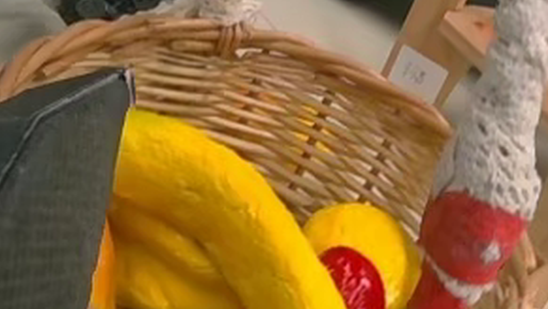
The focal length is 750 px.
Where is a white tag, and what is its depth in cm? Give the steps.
Position in the image: (415, 72)
Edge pixels: (395, 61), (441, 87)
Apparent size = √((441 − 395)² + (87 − 61)²) = 53 px
Physical size ≈ 3.8 cm
Depth = focal length × physical size ÷ apparent size = 750 × 3.8 ÷ 53 = 53.8 cm
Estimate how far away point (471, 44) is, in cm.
48.2
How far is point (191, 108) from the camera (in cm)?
33.4
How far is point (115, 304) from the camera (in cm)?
26.3
